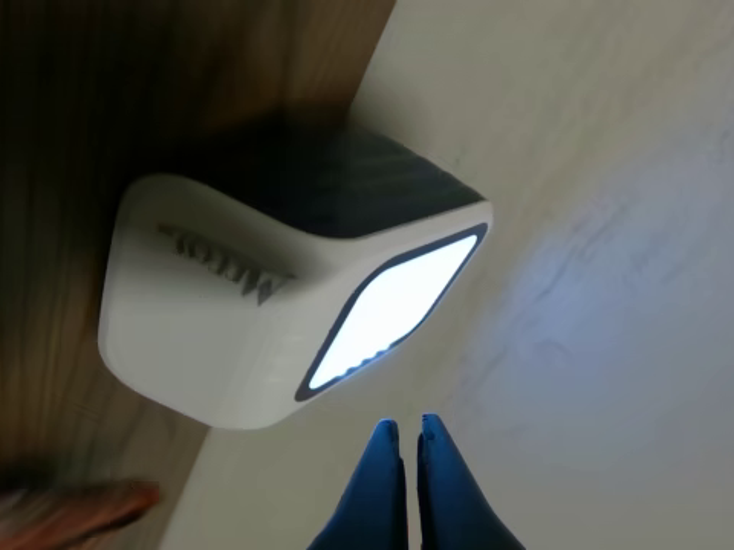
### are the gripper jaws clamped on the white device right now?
No, the jaws aren't holding the white device.

### Estimate how far from the lens the point at <28, 341> is.
13.8 cm, roughly.

### I want to know how far the point at <572, 152> is from the camera.
It's roughly 22.1 cm from the lens.

### Depth to the point at <656, 194>, please.
That's 21.5 cm.

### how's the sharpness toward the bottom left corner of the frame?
blurry and dark

### Along the viewing direction, how far away is the scanner @ <266, 291>?
It's about 12.5 cm away.

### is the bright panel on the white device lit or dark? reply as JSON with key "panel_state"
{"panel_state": "lit"}

